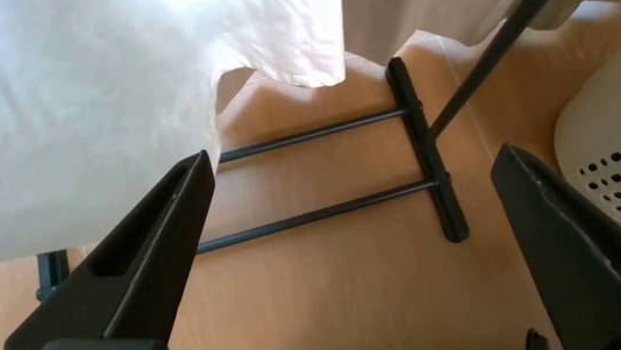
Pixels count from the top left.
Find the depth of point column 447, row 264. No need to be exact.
About 71 centimetres.
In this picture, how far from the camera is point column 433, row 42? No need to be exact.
Looks like 87 centimetres.
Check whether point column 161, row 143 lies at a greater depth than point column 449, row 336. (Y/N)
N
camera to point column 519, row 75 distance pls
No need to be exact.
Point column 519, row 75 sits about 84 centimetres away.
